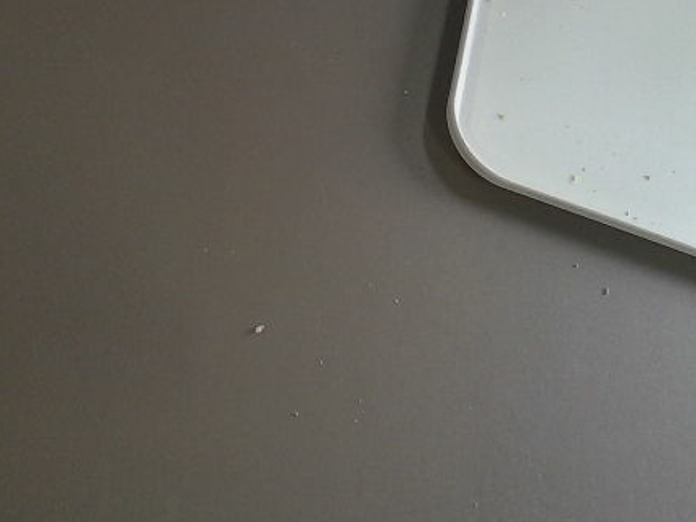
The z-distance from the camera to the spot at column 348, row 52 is 34.8 cm.
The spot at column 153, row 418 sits 27.6 cm from the camera.
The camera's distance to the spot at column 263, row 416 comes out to 28.9 cm.
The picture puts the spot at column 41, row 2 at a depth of 30.8 cm.
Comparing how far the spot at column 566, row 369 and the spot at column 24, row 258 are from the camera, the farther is the spot at column 566, row 369.
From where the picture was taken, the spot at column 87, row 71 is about 30.6 cm away.
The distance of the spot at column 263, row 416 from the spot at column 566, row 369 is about 13.8 cm.
